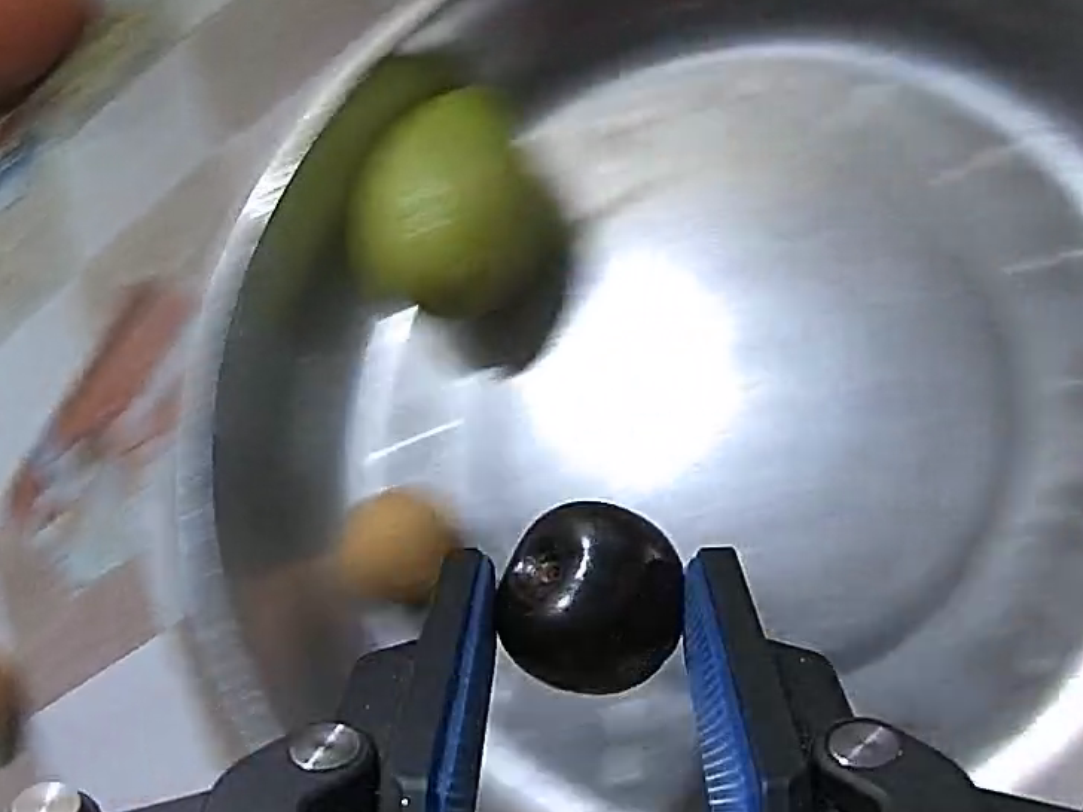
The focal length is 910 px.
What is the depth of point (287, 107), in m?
0.249
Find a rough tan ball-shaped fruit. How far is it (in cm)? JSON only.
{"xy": [0, 14], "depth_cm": 27.4}
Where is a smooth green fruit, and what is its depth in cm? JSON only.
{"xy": [454, 222], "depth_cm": 18.1}
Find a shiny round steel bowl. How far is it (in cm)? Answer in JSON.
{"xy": [942, 295], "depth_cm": 17.5}
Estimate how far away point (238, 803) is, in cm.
6.8
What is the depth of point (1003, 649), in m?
0.149
